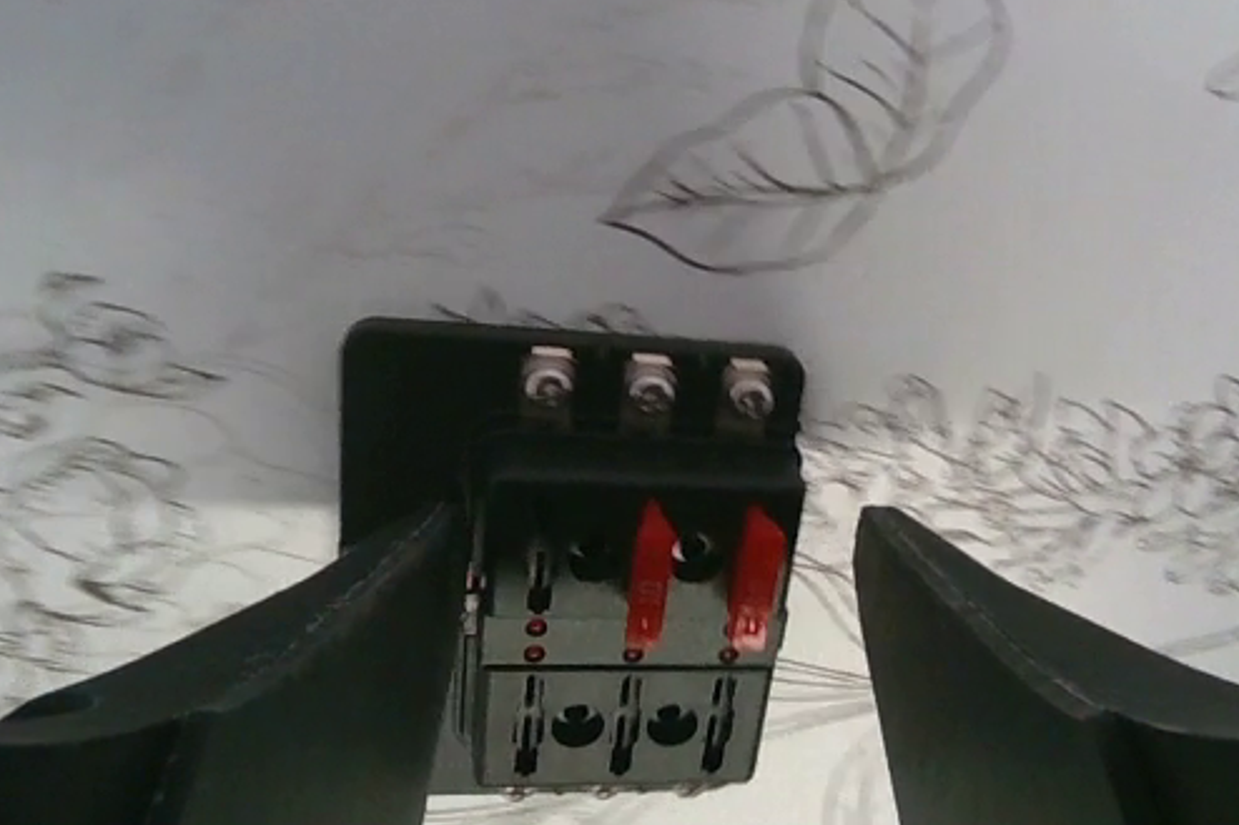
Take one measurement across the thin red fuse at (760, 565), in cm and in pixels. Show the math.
True size ≈ 2.1 cm
Edge pixels: (741, 651), (771, 519)
Size in the image = √((771 − 741)² + (651 − 519)²) = 135 px
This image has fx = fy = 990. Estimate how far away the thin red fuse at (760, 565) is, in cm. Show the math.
Depth = focal length × true size ÷ size in the image = 990 × 2.1 ÷ 135 = 15.4 cm
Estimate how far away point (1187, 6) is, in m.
0.15
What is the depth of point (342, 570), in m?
0.11
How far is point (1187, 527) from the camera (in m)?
0.18
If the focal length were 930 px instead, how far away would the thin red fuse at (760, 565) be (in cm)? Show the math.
Depth = focal length × true size ÷ size in the image = 930 × 2.1 ÷ 135 = 14.5 cm
